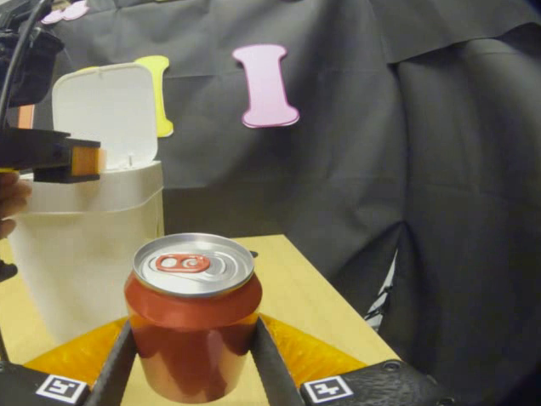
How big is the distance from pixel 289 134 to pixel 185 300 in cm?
73.5

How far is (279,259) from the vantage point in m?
0.692

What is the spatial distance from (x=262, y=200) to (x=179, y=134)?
0.333 meters

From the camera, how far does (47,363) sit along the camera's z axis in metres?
0.059

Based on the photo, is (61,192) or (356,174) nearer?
(61,192)

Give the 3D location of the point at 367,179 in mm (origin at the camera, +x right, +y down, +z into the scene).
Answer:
(306, -81, 814)

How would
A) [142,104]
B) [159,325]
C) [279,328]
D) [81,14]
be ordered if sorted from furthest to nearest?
[81,14], [142,104], [279,328], [159,325]

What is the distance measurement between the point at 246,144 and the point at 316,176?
23.6 cm

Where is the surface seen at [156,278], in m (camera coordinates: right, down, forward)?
(-0.044, 0.035, 0.098)

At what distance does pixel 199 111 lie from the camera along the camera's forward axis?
0.736 meters

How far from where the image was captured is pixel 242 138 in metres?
0.762

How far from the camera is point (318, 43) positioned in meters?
0.719

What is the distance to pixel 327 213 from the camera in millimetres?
844

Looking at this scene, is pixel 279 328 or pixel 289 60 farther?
pixel 289 60

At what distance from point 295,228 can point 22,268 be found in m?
0.739

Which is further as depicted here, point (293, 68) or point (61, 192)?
point (293, 68)

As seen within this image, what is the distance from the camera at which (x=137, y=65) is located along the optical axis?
13.99 inches

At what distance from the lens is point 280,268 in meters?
0.640

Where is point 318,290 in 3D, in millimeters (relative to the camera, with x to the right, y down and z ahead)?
(108, 202, 536)

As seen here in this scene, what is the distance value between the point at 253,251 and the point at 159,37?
0.823 metres

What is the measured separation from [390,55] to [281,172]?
580mm

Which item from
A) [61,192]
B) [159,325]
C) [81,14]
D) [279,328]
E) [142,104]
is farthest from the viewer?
[81,14]

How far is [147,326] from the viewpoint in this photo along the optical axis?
0.305ft
